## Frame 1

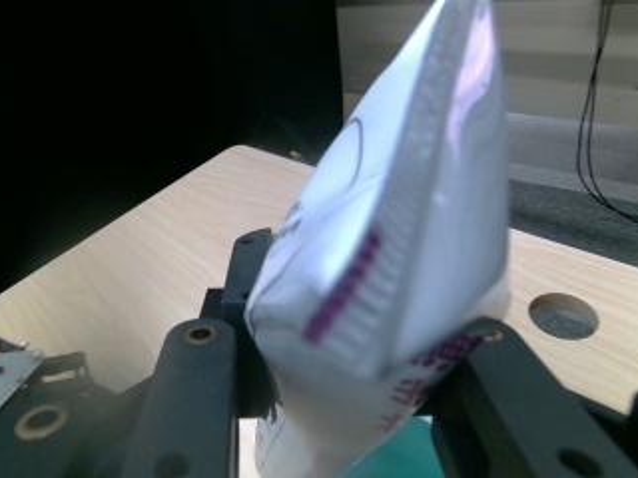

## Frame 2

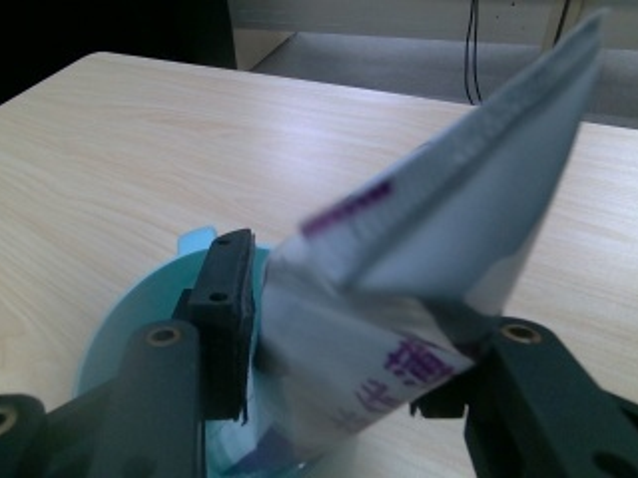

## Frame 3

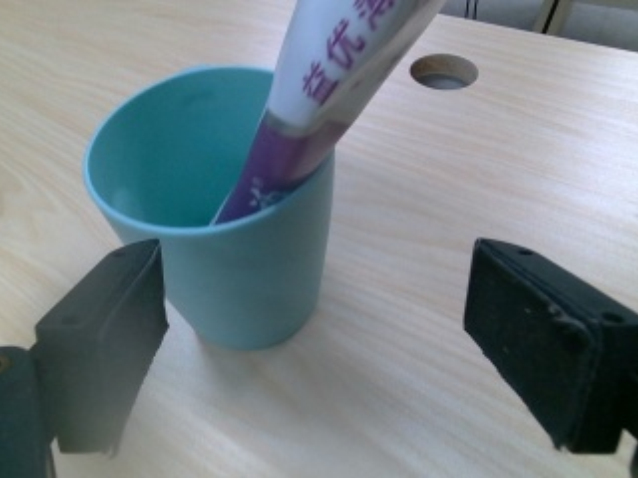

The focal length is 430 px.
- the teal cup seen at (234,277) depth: 14.5 centimeters
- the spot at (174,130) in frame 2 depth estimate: 41.8 centimeters
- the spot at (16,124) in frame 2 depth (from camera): 47.5 centimeters
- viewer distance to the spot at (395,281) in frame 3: 22.7 centimeters
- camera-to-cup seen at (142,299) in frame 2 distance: 14.8 centimeters
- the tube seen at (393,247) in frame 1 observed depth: 6.0 centimeters
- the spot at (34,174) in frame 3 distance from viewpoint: 28.7 centimeters
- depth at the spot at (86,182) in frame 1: 96.4 centimeters
